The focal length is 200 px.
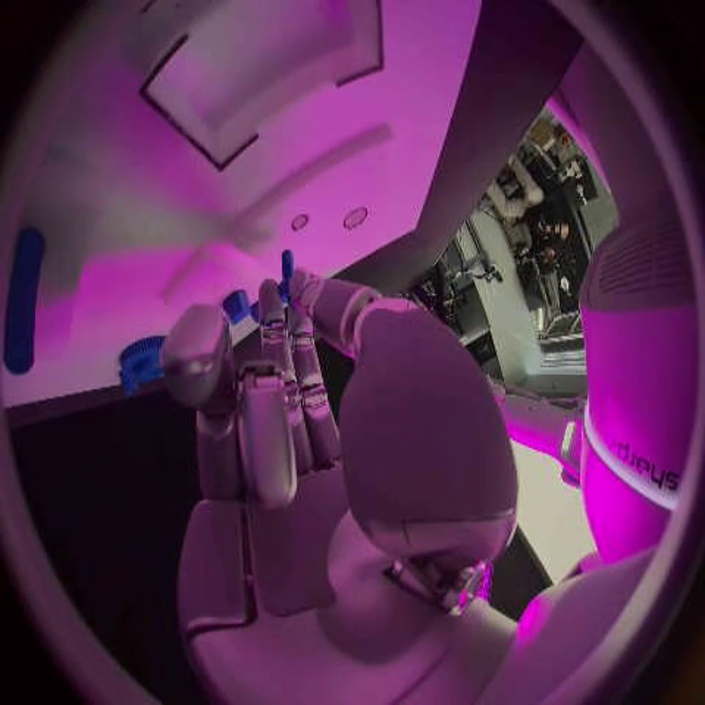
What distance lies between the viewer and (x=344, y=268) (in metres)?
0.245

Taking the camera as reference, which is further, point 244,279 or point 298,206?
point 244,279

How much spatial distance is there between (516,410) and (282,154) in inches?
22.19

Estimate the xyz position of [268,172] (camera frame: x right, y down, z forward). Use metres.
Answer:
(-0.040, -0.073, 0.079)

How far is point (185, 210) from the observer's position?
0.068m

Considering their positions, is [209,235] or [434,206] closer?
[209,235]

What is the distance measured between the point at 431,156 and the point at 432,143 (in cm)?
1.3

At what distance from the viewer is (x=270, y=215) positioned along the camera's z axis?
0.103 meters

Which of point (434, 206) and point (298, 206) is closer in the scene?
point (298, 206)

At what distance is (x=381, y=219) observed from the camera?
0.175 meters

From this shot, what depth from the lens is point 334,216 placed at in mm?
136

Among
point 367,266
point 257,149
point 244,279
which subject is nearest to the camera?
point 257,149

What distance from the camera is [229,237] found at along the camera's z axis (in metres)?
0.102

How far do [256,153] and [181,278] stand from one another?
3.31 inches

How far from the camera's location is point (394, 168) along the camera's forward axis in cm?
11.6

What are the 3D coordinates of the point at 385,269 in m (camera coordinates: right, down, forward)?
(0.072, -0.124, 0.351)

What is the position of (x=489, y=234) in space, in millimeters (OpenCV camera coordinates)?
(1950, -1293, 2097)

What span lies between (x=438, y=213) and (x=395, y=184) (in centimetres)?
13.4

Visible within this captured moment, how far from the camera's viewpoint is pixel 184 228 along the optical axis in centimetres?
7.5

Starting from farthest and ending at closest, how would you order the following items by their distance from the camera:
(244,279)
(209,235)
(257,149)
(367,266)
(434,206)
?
(367,266) > (434,206) > (244,279) > (209,235) > (257,149)

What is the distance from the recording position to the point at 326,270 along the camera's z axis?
224 mm

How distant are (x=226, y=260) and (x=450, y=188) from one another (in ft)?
0.763

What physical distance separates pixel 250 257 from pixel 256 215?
3.6 cm
